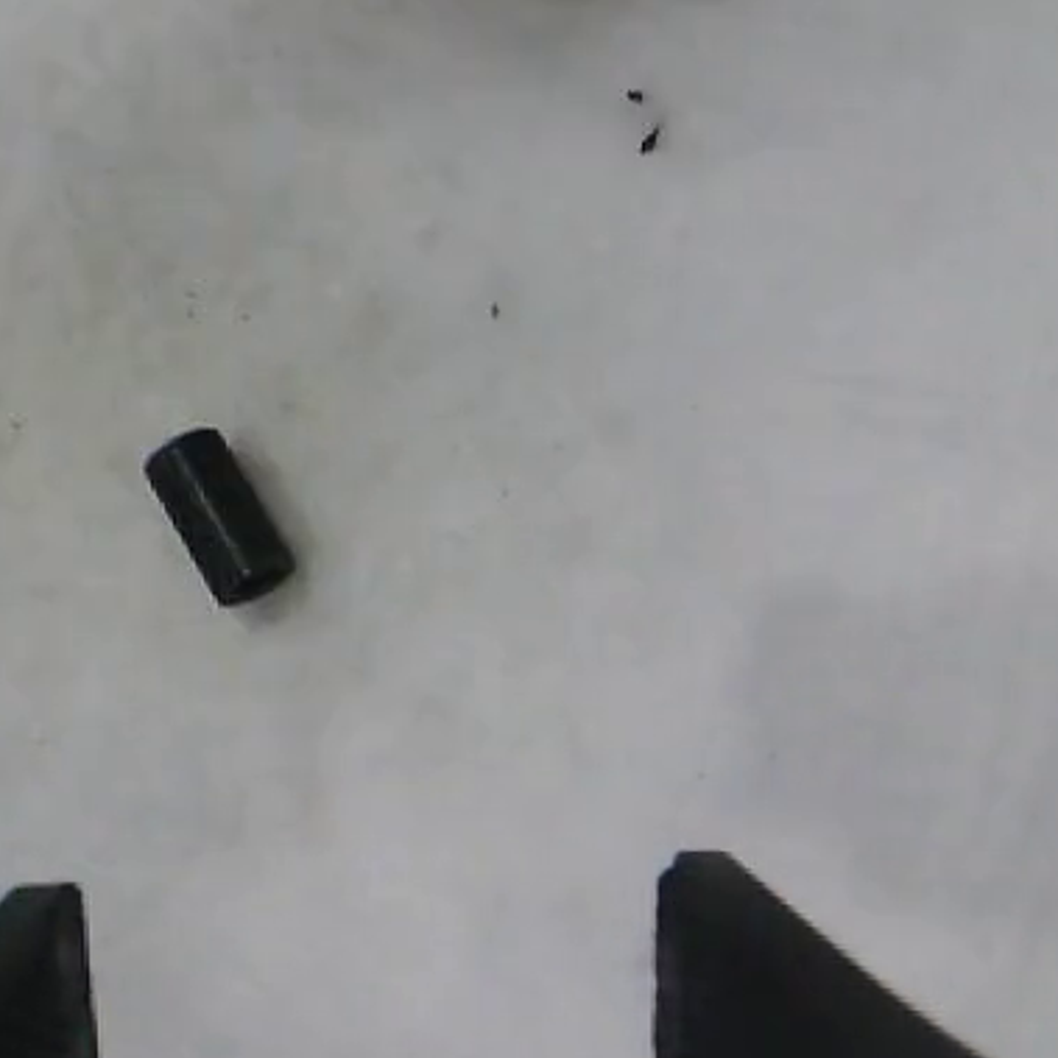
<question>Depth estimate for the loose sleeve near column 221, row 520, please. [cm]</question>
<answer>About 25.3cm.</answer>
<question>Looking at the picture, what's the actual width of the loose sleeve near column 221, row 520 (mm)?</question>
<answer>About 16mm.</answer>
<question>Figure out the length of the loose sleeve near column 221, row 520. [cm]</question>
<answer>About 3.5cm.</answer>
